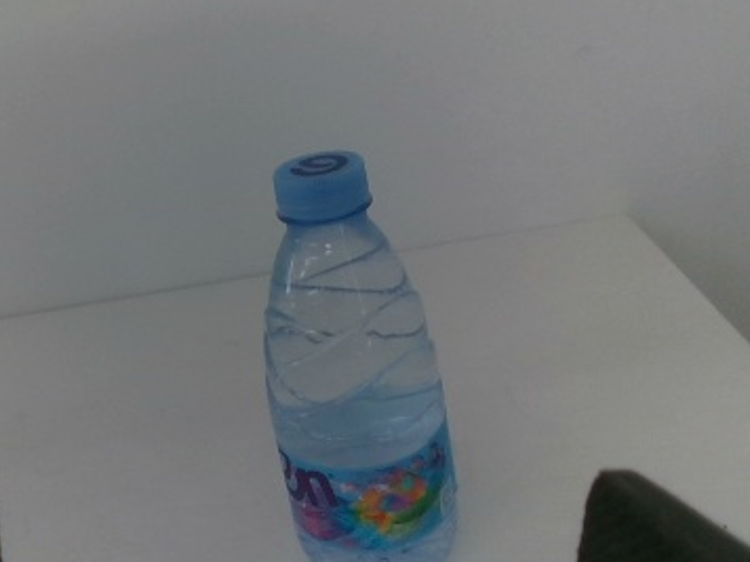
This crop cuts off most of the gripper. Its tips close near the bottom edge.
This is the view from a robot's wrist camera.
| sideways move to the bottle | 3.2 cm right |
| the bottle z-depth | 33.2 cm |
